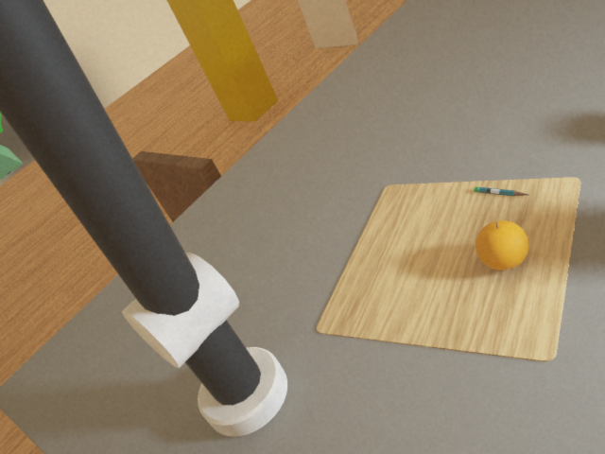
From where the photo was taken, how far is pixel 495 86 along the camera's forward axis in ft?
3.659

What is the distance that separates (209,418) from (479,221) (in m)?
0.479

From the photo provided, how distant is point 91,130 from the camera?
43.9cm

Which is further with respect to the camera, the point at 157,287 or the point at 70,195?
the point at 157,287

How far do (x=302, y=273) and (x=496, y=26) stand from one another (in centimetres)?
84.2

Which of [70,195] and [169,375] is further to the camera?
[169,375]

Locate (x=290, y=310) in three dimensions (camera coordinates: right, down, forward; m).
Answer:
(-0.018, 0.128, 0.844)

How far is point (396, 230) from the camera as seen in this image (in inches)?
35.02

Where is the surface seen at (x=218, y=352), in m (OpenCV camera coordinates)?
(-0.099, 0.148, 0.651)

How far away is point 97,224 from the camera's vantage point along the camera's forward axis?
19.36 inches

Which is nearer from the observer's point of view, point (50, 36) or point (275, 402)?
point (50, 36)

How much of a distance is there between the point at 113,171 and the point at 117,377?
1.696 ft

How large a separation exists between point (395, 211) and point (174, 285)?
46.7 cm

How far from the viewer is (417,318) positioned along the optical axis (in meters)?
0.737

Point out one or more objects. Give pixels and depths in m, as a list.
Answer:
- pencil (498,191): 0.856 m

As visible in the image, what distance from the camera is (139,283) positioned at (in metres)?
0.553

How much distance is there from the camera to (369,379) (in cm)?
69.5

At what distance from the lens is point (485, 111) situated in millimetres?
1061
